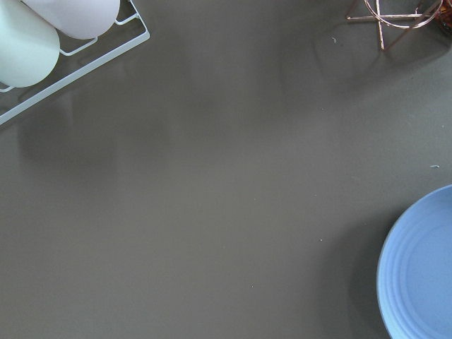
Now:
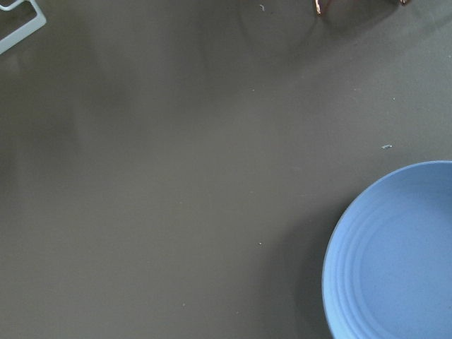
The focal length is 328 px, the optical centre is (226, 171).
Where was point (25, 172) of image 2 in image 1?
[123, 163]
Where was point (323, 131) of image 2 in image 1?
[380, 149]
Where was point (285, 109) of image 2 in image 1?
[349, 127]
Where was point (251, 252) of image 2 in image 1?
[312, 247]
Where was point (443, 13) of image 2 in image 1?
out of view
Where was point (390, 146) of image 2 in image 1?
[437, 166]
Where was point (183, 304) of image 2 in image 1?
[250, 288]
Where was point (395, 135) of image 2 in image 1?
[441, 157]
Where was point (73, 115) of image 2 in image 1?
[167, 117]
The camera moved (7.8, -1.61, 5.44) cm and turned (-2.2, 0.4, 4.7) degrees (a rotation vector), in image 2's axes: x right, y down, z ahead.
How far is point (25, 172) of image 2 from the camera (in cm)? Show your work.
Match in image 1: (123, 163)
Lens distortion: small
Corrected for the turn = (123, 163) rotated by (2.2, -0.4, -4.7) degrees = (120, 159)
Parallax in x = 120 − 25 = 95 px
Pixels from centre = 120 − 226 = -106 px
Depth = (focal length × move right − pixels from centre × move ahead) ÷ parallax = (328 × 7.8 − (-106) × 5.44) ÷ 95 = (2558.4 − (-576.64)) ÷ 95 = 3135.04 ÷ 95 = 33.0 cm
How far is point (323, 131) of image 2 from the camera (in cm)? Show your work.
Match in image 1: (380, 149)
Lens distortion: small
Corrected for the turn = (380, 149) rotated by (2.2, -0.4, -4.7) degrees = (375, 124)
Parallax in x = 375 − 323 = 52 px
Pixels from centre = 375 − 226 = 149 px
Depth = (focal length × move right − pixels from centre × move ahead) ÷ parallax = (328 × 7.8 − 149 × 5.44) ÷ 52 = (2558.4 − 810.56) ÷ 52 = 1747.84 ÷ 52 = 33.6 cm
